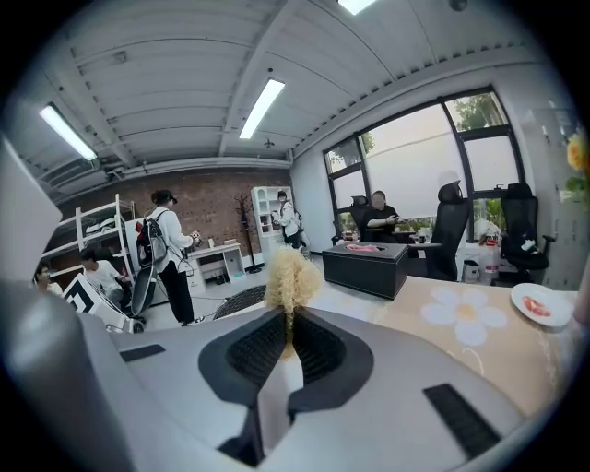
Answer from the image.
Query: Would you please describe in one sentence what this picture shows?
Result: A fisheye view from a gripper shows an office-like room with several people, black chairs, large windows and a brick wall.
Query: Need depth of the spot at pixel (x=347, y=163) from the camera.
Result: Estimated at 8.7 feet.
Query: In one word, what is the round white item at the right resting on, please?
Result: Table
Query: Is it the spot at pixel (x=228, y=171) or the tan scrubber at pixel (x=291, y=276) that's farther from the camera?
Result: The spot at pixel (x=228, y=171).
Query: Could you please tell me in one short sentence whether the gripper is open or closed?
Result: The gripper is closed around a tan, fluffy object.
